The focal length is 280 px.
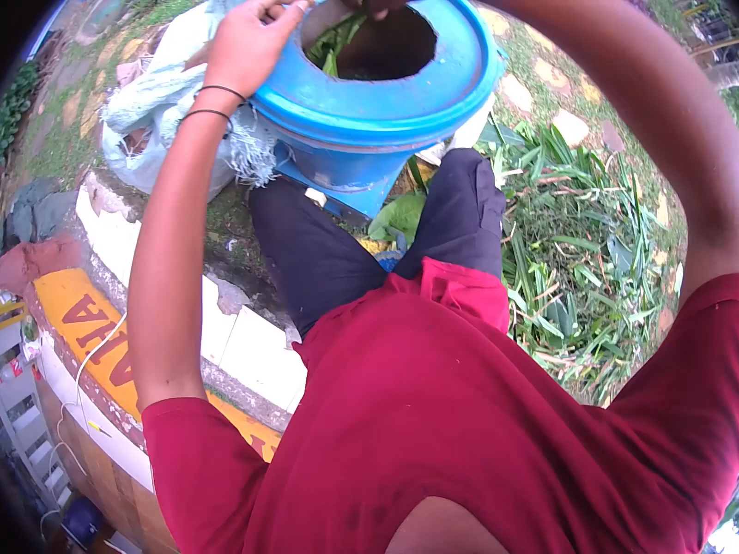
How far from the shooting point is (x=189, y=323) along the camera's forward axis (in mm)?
221

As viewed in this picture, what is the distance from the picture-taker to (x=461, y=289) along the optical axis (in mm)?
464

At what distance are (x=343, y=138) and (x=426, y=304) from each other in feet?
0.847

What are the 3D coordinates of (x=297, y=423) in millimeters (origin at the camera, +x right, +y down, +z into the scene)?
(-77, 150, 259)

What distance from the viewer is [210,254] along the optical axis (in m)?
0.972

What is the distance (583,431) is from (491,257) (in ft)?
1.270

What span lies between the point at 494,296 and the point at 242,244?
0.945 meters

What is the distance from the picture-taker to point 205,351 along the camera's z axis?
935 millimetres

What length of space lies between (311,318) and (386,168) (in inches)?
12.68

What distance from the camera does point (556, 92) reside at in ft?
3.269

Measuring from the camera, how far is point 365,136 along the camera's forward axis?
9.46 inches

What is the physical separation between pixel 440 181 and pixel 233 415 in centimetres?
103.6

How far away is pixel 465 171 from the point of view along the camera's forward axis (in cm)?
54.0

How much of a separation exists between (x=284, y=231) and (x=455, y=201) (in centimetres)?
33.3

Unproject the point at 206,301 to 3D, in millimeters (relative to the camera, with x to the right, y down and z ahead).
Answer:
(-574, 82, 875)

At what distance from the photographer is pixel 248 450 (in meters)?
0.228

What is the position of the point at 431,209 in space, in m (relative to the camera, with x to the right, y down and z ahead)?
(0.130, -0.144, 0.583)

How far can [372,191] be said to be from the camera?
0.631 metres
